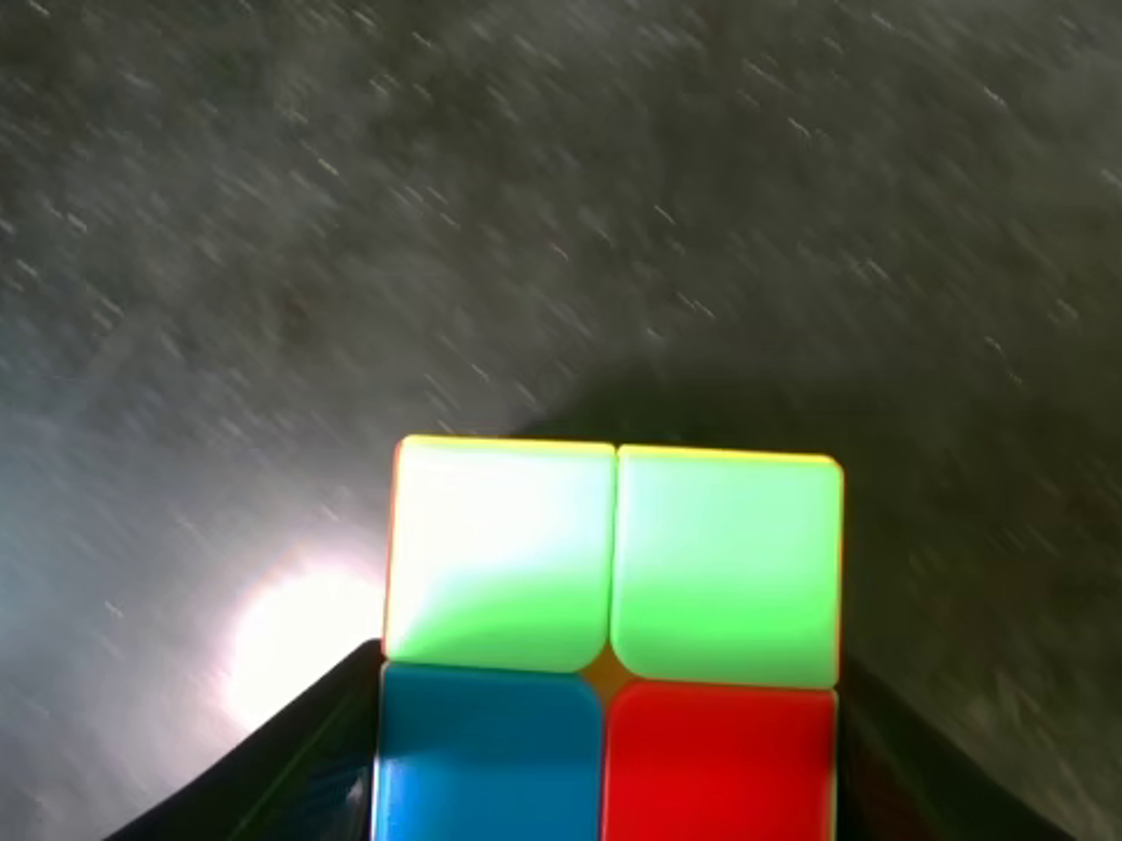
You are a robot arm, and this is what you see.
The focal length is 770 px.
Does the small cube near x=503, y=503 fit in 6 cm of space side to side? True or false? True
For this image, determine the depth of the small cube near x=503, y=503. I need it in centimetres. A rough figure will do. 9 cm
